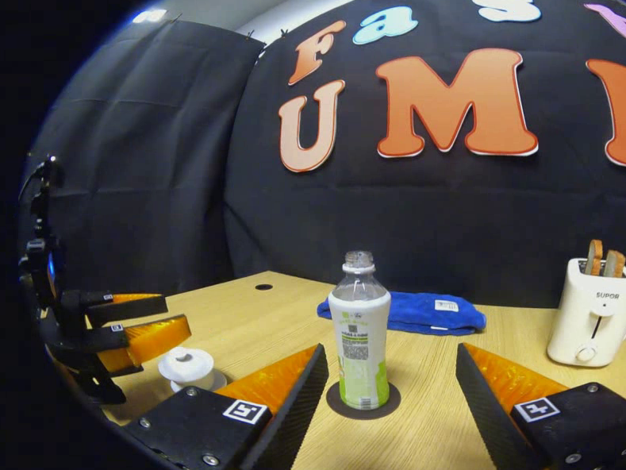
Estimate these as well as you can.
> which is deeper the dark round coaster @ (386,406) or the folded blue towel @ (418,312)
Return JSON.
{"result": "folded blue towel"}
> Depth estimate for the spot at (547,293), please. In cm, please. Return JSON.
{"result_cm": 32.3}
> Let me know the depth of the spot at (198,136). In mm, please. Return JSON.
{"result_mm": 948}
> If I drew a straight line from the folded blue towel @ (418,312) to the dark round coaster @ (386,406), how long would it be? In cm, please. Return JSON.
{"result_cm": 24.7}
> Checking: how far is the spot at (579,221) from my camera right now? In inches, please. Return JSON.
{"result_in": 10.3}
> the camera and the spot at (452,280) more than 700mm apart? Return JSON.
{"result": false}
